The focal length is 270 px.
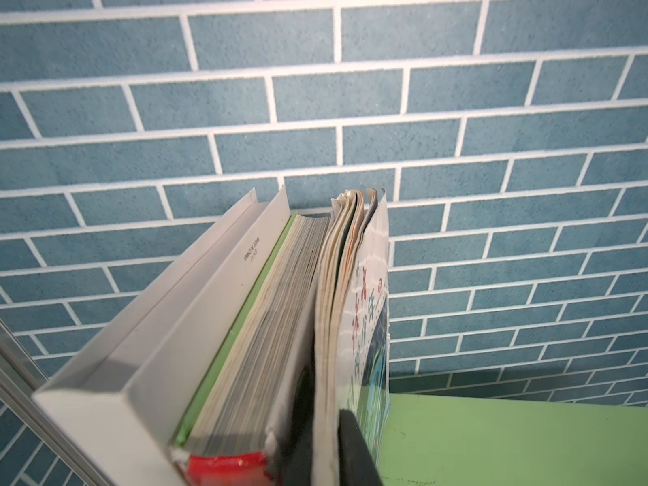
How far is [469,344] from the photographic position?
0.427 m

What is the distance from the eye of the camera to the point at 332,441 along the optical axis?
0.227ft

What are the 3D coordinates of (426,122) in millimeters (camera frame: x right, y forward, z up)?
(104, 283, 112)

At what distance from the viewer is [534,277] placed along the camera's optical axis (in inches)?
14.91

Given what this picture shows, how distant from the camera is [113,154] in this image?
10.84 inches

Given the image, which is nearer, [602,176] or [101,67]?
[101,67]

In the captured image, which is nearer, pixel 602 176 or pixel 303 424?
pixel 303 424

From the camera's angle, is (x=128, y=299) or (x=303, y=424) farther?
(x=128, y=299)

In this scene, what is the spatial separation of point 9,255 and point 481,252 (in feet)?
1.833

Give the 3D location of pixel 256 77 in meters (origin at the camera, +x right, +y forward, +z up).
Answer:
(-0.061, 0.257, 0.138)

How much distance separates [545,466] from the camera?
271 millimetres

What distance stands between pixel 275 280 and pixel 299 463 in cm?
10.0

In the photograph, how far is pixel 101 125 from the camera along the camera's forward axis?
26.5cm

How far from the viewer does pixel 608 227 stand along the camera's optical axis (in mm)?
353

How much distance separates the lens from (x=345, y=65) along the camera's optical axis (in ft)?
0.846

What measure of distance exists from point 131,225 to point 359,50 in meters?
0.286

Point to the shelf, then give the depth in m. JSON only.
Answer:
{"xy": [538, 438], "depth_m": 0.298}

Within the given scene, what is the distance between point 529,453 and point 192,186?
460 millimetres
